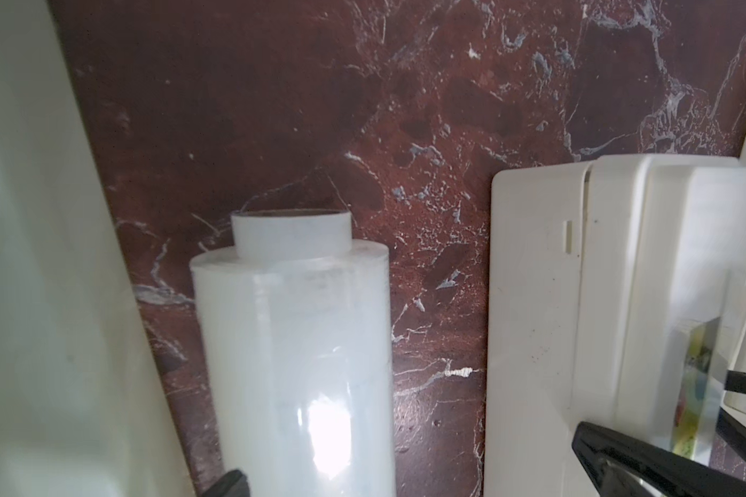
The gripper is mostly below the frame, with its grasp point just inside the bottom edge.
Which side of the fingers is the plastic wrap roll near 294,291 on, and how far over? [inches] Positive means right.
-1.5
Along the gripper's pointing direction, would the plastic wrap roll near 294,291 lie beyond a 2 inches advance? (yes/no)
No
